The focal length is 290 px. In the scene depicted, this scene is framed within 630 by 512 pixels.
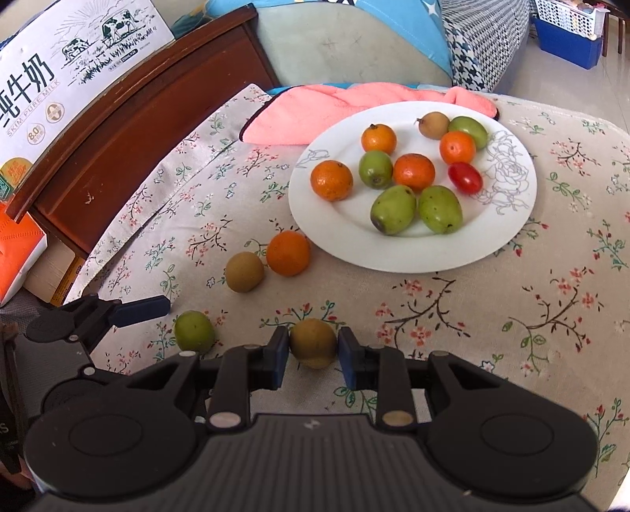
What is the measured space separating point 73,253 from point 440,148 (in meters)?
0.581

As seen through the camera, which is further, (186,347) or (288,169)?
(288,169)

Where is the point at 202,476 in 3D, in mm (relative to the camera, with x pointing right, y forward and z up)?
(-19, 39, -37)

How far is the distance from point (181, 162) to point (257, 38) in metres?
0.280

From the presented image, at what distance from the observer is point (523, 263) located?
6.00 inches

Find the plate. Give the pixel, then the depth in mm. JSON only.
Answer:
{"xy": [393, 256], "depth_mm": 176}

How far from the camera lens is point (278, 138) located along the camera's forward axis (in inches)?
12.29

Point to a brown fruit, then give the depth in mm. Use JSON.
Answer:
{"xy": [313, 342], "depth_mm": 133}

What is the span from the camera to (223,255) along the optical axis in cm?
25.2

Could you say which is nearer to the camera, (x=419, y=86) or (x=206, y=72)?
(x=419, y=86)

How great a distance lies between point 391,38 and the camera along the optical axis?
289 millimetres

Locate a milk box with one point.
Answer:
[59,78]

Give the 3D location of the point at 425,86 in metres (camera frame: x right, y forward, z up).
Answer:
(0.152, 0.314, 0.237)

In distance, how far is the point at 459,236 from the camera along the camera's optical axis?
16.7cm

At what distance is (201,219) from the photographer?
29.3cm

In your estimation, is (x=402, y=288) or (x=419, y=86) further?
(x=419, y=86)

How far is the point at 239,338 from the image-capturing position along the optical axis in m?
0.199

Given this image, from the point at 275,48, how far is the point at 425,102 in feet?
1.067

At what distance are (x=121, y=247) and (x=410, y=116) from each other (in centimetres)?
39.9

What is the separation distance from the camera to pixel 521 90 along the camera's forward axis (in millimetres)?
736
